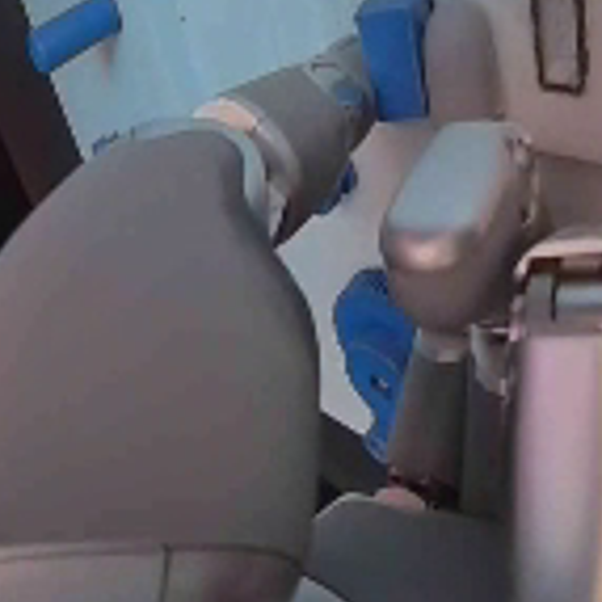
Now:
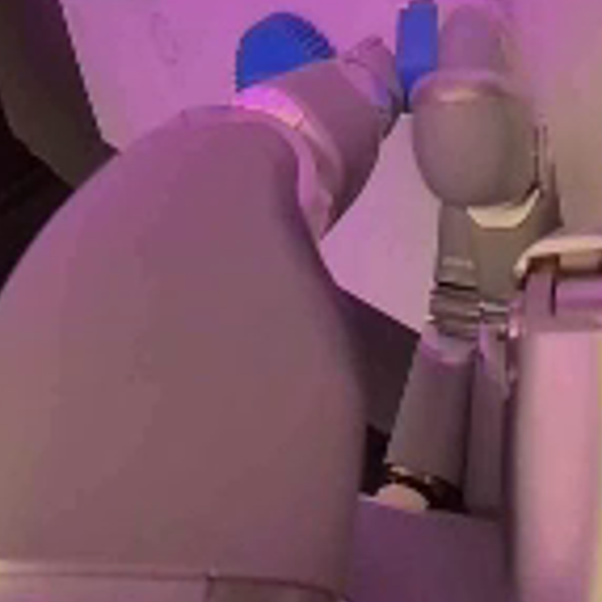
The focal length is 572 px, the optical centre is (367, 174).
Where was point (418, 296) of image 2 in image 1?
hidden
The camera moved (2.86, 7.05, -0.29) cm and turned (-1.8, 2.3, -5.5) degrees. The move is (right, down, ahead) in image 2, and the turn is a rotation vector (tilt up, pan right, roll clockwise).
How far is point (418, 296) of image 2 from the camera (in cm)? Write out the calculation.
Same point in image 1: hidden, so can't triangulate
Depth by eye ≈ 22.6 cm
